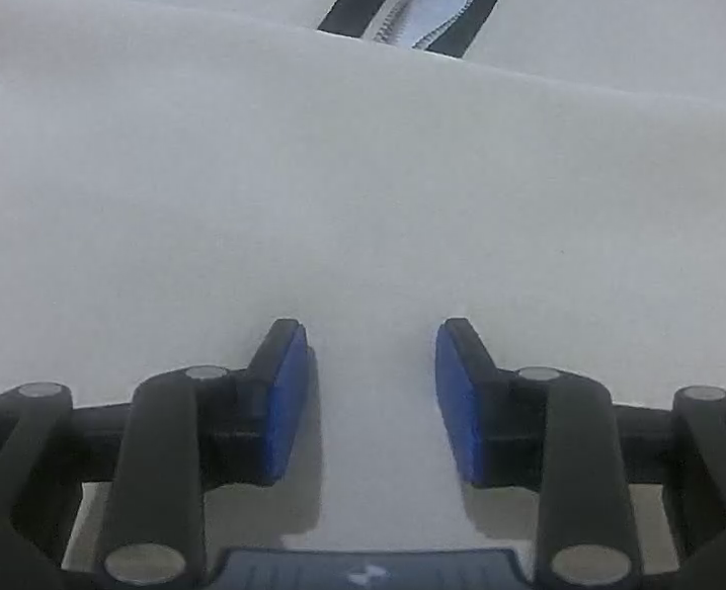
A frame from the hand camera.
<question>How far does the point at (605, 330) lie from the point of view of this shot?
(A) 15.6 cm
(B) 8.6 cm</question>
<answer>A</answer>
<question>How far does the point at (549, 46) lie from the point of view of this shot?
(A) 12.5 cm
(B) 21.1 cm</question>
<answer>B</answer>
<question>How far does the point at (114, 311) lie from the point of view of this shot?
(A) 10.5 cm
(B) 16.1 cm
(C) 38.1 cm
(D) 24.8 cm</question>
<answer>B</answer>
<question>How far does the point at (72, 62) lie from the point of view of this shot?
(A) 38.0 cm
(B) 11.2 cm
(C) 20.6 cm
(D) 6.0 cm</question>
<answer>C</answer>
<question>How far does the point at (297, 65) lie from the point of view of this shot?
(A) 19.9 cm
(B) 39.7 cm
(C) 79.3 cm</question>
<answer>A</answer>
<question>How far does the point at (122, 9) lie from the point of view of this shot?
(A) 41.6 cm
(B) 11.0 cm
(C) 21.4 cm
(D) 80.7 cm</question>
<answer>C</answer>
